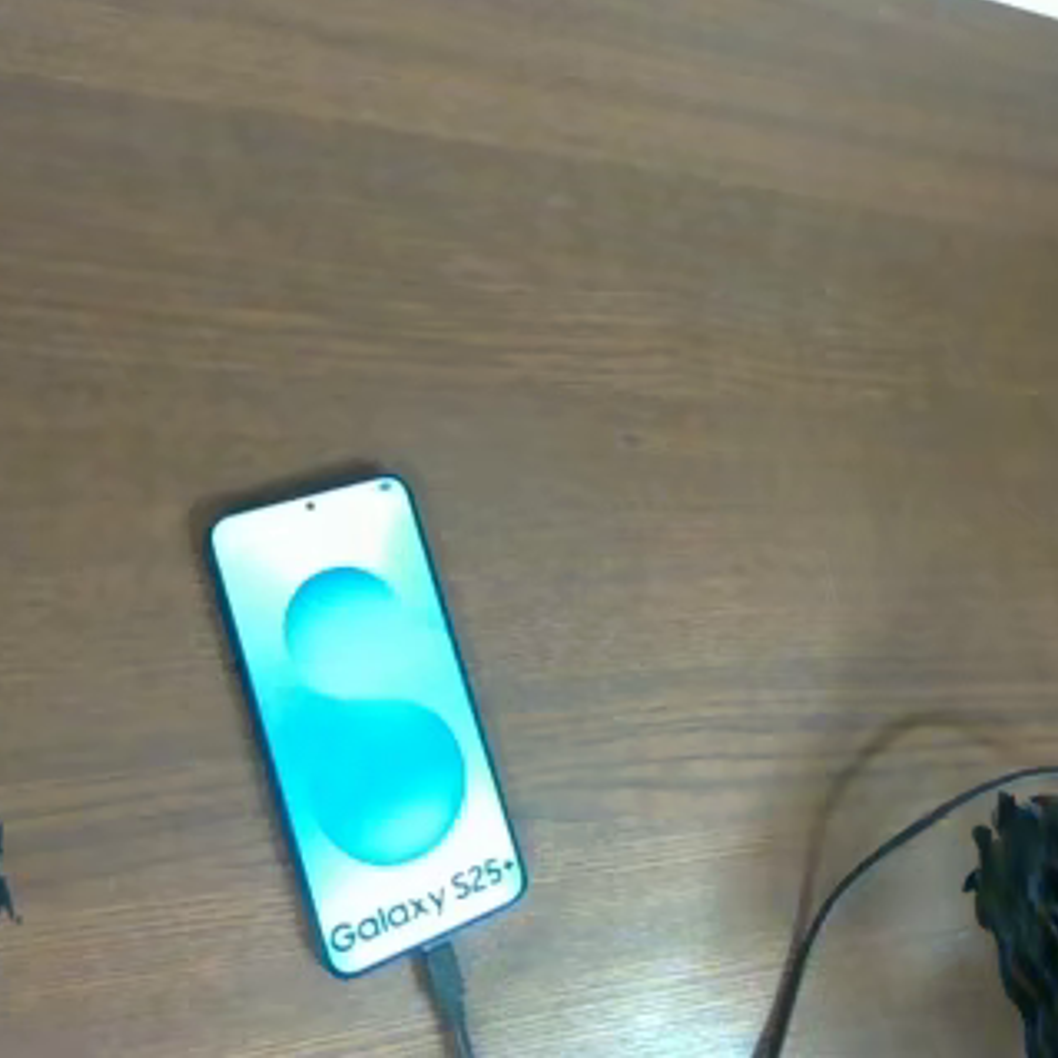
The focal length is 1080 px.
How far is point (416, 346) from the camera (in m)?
0.418
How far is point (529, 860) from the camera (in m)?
0.390
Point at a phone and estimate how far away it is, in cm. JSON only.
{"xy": [409, 857], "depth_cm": 36.4}
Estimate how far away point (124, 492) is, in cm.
36.0
